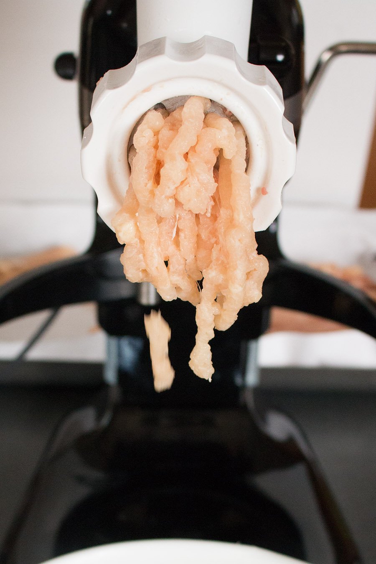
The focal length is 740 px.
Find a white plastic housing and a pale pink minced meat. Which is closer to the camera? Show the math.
White plastic housing: at (189, 79), depth ≈ 26.7 cm
Pale pink minced meat: at (189, 225), depth ≈ 29.7 cm
Compare the depths: 26.7 < 29.7
Closer to the camera: white plastic housing
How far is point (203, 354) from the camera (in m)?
0.308
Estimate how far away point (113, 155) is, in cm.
29.0
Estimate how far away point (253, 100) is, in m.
0.271
